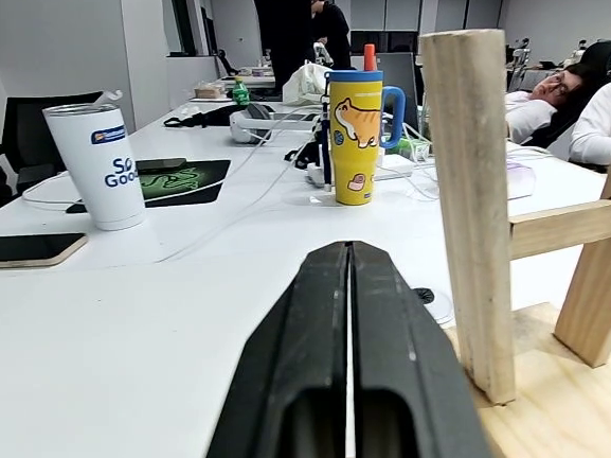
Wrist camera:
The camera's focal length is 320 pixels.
Of the yellow cup and the wooden strip at (463, 70), which has the smaller depth? Reply in plain English.

In the comparison between the yellow cup and the wooden strip at (463, 70), the closer to the camera is the wooden strip.

Could you tell me how long the yellow cup is in the real world? In cm, please. Reply in plain English.

Measured along its longest side, the yellow cup is about 20.7 cm.

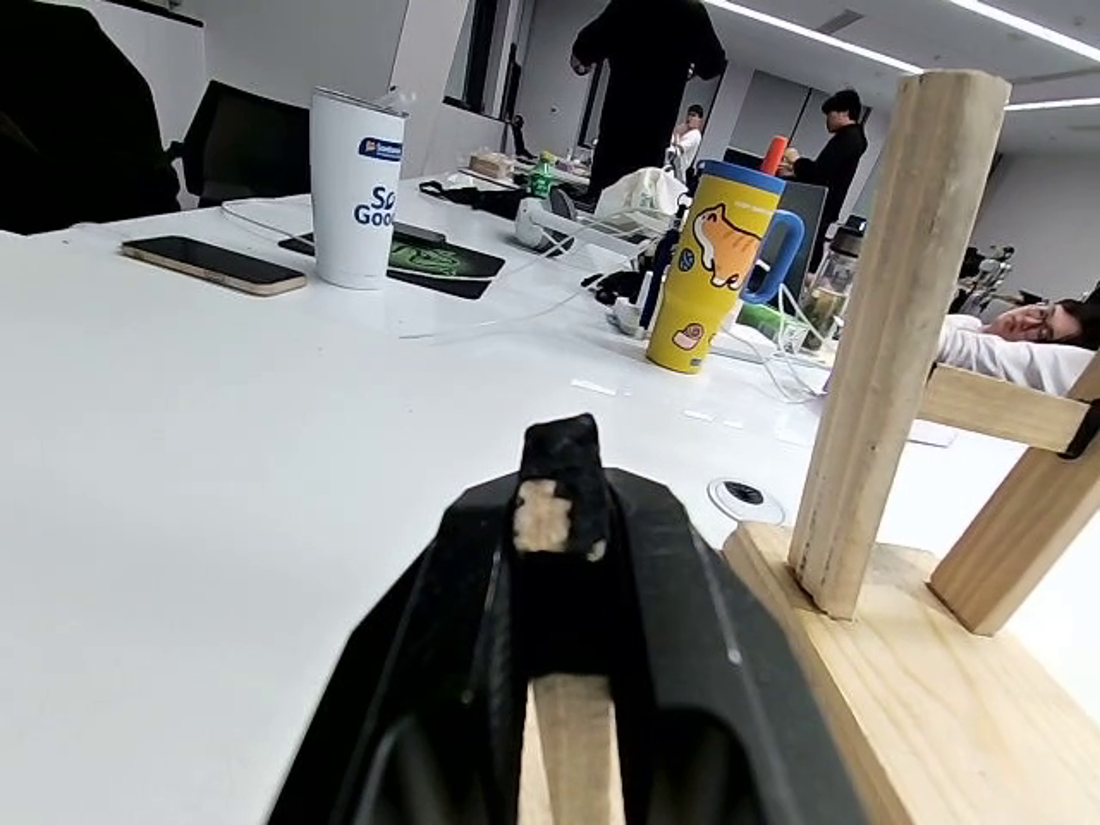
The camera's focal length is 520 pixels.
Of the wooden strip at (949, 112) and the yellow cup, which has the smaller depth? Reply in plain English.

In the comparison between the wooden strip at (949, 112) and the yellow cup, the closer to the camera is the wooden strip.

Could you tell me how long the wooden strip at (949, 112) is in the real world? In cm, please. Reply in plain English.

Measured along its longest side, the wooden strip at (949, 112) is about 21.2 cm.

